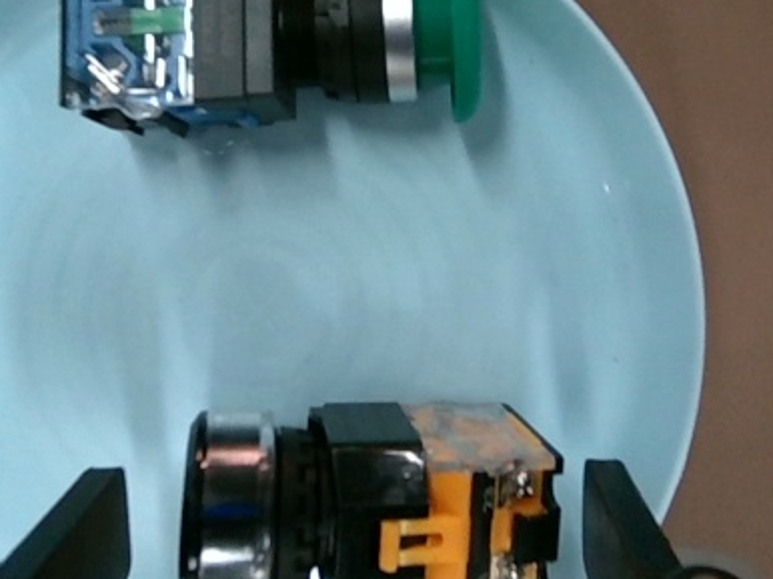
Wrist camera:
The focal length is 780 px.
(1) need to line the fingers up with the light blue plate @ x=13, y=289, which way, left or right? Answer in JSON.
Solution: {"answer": "left"}
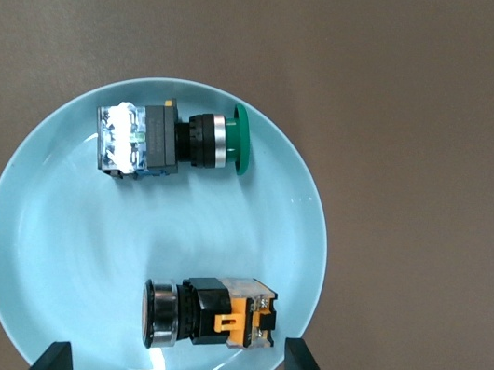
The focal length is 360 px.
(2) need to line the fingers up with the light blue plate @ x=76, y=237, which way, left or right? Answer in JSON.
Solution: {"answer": "left"}
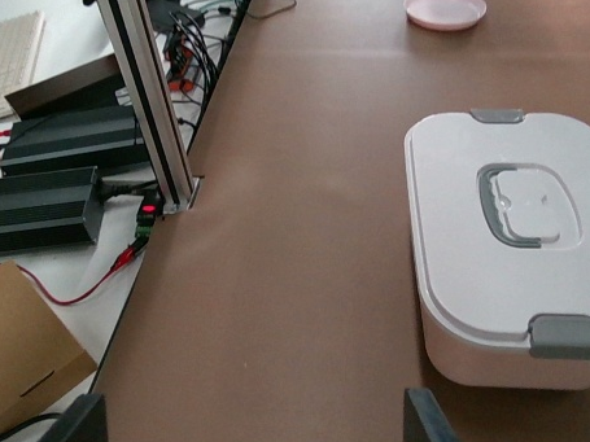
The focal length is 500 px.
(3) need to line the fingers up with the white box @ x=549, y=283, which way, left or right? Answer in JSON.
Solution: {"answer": "right"}
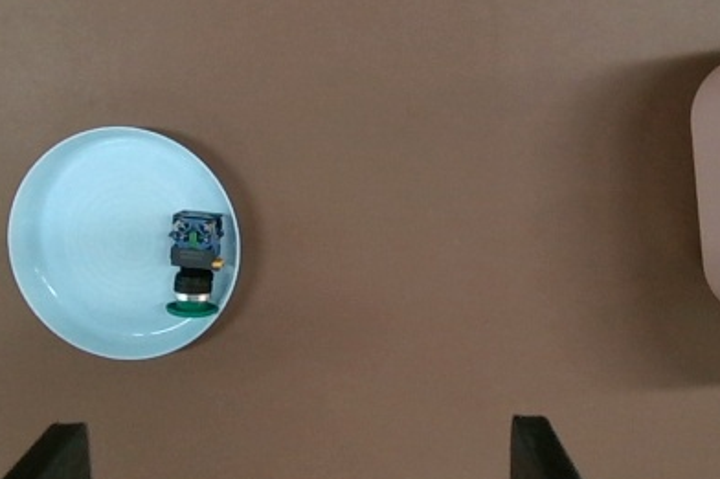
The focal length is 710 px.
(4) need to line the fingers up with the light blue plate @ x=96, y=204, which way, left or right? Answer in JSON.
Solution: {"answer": "left"}
